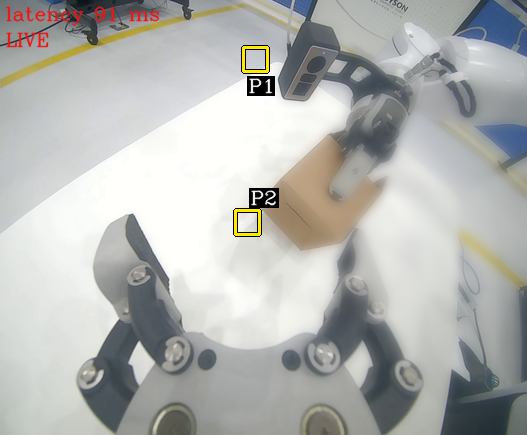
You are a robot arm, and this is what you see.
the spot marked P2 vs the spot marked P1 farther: the spot marked P1
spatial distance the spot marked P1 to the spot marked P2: 203.2 cm
